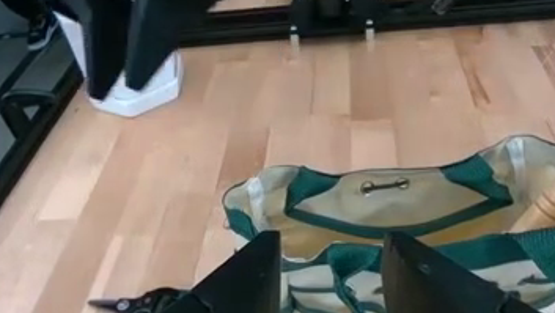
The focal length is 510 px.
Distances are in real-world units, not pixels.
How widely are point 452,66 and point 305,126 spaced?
0.710 ft

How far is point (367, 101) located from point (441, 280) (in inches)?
22.11

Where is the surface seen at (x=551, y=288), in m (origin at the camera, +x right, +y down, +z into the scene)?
(0.138, 0.067, 0.252)

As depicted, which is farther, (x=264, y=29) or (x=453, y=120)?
(x=264, y=29)

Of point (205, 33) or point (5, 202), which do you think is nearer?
point (5, 202)

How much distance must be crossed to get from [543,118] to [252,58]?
39.1 centimetres

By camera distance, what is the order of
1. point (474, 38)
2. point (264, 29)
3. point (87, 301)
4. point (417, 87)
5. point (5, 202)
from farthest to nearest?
point (264, 29), point (474, 38), point (417, 87), point (5, 202), point (87, 301)

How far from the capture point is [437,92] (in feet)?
2.04

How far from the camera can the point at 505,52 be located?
668mm

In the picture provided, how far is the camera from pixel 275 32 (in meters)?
0.77

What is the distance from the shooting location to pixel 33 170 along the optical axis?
0.61 metres

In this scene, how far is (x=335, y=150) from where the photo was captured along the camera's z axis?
0.57 metres

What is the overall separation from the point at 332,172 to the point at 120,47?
0.27 metres

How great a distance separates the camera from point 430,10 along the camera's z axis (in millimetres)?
736

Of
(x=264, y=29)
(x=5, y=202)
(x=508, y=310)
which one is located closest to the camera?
(x=508, y=310)

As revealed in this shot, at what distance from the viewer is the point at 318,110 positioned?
24.69 inches

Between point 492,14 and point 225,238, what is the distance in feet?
1.67

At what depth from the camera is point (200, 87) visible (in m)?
0.70

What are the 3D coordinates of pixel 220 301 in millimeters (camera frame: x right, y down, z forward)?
(-8, 20, 71)

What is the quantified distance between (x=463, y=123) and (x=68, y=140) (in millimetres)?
481

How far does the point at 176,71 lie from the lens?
69.2 cm

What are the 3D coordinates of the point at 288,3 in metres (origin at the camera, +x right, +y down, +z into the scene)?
(0.018, -0.249, 0.834)

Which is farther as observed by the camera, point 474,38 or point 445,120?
point 474,38
